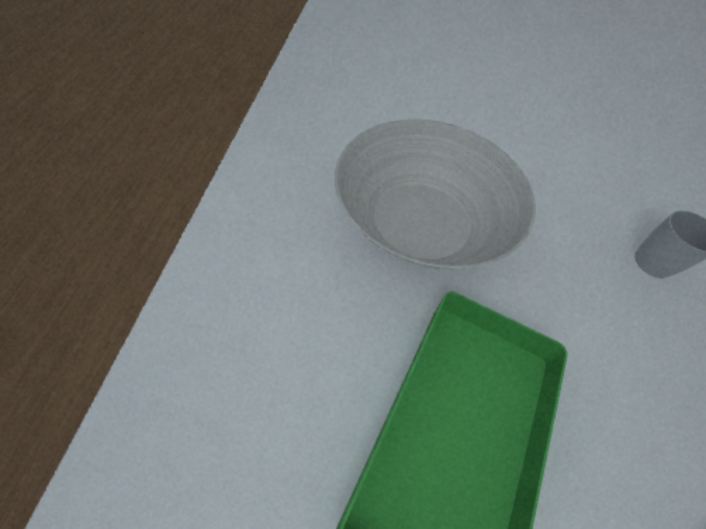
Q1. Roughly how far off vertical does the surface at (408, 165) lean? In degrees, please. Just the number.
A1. 41

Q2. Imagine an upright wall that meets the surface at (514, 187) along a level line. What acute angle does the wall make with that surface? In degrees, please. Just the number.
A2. 34

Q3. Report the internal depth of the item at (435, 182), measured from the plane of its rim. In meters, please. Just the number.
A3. 0.057

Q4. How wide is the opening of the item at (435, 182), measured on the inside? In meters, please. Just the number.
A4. 0.196

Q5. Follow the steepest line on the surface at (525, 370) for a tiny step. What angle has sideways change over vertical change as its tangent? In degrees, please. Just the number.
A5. 90

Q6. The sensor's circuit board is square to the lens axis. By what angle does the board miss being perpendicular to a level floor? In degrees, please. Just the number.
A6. 57

